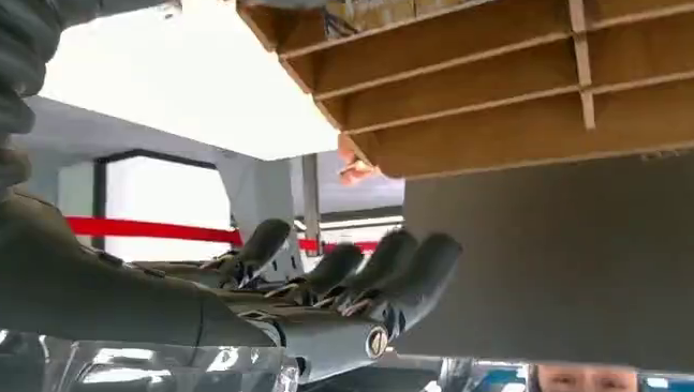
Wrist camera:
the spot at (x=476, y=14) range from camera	16.9 cm
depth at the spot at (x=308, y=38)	17.1 cm
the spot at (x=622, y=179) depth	27.0 cm
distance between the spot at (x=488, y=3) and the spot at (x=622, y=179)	16.2 cm
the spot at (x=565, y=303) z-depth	25.4 cm
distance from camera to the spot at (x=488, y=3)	16.7 cm
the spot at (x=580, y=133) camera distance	19.3 cm
